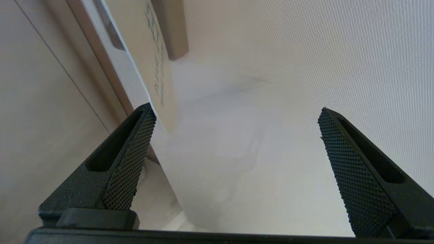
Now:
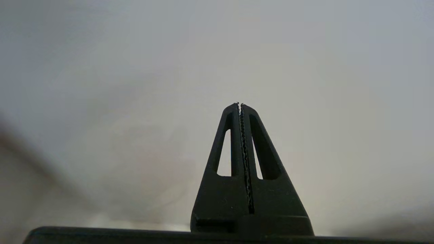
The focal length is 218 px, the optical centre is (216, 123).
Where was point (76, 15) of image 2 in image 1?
[266, 83]
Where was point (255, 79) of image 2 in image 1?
[428, 156]
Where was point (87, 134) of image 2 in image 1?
[218, 159]
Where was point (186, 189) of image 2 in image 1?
[284, 223]
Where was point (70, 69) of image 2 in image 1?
[235, 115]
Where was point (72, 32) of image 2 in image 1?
[254, 93]
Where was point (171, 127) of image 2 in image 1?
[302, 173]
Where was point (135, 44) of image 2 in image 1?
[307, 109]
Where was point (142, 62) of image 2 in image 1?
[305, 122]
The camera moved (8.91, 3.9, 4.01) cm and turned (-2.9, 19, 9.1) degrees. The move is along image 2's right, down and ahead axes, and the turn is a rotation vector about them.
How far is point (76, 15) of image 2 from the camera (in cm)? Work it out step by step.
In image 1: (266, 83)
Lens distortion: small
Without the rotation = (266, 83) rotated by (2.9, -19, -9.1) degrees = (185, 70)
Disparity in x = 185 − 76 = 109 px
Pixels from centre = 185 − 216 = -31 px
Depth = (focal length × move right − pixels from centre × move ahead) ÷ disparity = (218 × 8.91 − (-31) × 4.01) ÷ 109 = (1942.38 − (-124.31)) ÷ 109 = 2066.69 ÷ 109 = 19.0 cm
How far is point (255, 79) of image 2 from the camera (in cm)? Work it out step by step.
In image 1: (428, 156)
Lens distortion: too large to triangulate
Estimated depth ≈ 22.5 cm
